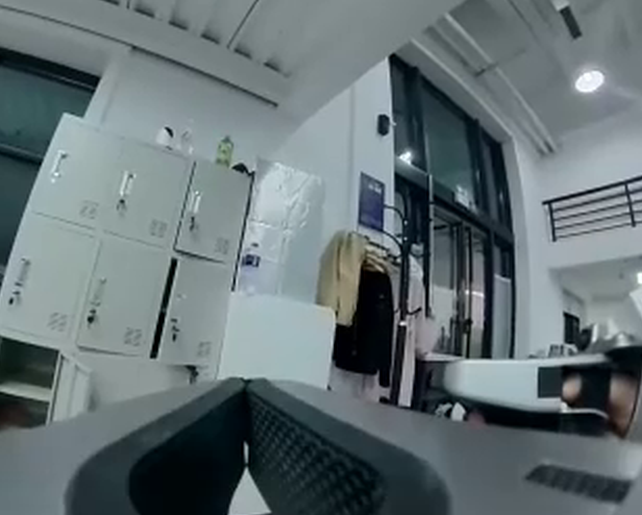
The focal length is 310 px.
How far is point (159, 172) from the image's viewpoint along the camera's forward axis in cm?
116.2

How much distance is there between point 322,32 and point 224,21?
0.628 m

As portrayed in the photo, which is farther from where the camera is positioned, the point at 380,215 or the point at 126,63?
the point at 380,215

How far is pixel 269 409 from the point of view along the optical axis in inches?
3.86

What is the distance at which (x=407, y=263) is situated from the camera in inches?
70.17

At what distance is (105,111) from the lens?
1370mm

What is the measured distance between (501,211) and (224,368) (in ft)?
17.813

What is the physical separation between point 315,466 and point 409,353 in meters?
2.308

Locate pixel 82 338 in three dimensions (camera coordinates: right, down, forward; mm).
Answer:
(-845, 323, 918)

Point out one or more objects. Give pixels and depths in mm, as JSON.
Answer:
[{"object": "open locker", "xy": [17, 386], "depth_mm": 806}]

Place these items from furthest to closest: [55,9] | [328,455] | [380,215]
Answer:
[380,215] → [55,9] → [328,455]

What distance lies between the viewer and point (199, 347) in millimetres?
1180

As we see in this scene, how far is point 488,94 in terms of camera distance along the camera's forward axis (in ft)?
15.798

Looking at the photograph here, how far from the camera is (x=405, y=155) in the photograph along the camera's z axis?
365.2 cm

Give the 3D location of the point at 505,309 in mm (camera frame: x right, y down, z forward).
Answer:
(2901, 830, 4858)

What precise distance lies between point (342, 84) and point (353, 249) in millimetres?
1049

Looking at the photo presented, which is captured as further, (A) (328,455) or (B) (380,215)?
(B) (380,215)

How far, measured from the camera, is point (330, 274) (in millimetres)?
1836
